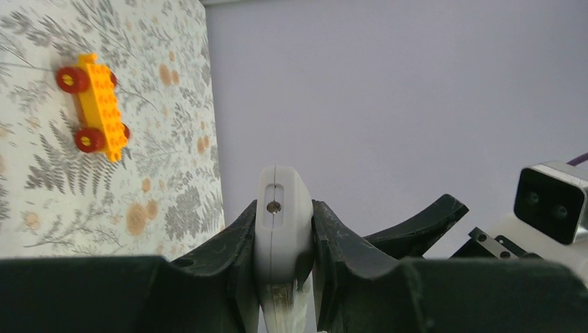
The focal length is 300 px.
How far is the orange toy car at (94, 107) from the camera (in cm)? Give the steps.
Physical size: about 11.9 cm
Edges: (79, 55), (111, 161)
Size in the image = sqrt((111 - 79)^2 + (161 - 55)^2) = 111 px
Distance from the camera = focal length * physical size / size in the image = 300 * 11.9 / 111 = 32.2 cm
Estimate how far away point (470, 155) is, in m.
0.75
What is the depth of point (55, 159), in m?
0.30
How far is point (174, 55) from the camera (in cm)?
57.3
